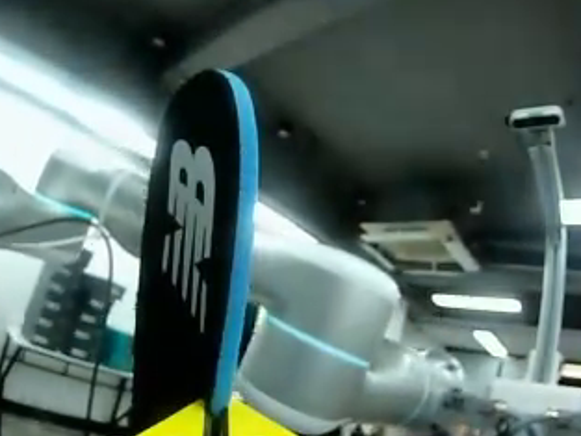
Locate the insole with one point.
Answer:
(201, 225)

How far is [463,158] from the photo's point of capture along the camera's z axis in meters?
3.201

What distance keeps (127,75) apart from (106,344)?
2188mm

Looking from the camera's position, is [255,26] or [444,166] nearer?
[255,26]

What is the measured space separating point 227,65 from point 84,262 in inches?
66.67

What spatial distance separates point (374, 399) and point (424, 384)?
0.114m

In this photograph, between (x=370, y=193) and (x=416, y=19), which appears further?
(x=370, y=193)

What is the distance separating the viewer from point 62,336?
2240 mm

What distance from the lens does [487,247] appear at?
409.6cm

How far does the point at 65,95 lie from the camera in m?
2.525

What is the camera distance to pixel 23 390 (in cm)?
231.1

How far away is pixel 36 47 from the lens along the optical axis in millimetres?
2351

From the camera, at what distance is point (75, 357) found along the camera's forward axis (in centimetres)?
228.9

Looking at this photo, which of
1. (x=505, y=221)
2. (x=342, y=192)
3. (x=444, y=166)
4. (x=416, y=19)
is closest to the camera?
(x=416, y=19)

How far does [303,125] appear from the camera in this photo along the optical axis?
11.583ft

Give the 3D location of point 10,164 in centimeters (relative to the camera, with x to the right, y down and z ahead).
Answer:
(-210.8, -46.7, 242.7)

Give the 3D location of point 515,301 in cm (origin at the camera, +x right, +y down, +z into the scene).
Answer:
(292.3, 96.8, 435.7)

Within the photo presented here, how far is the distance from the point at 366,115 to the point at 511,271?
256.9 centimetres
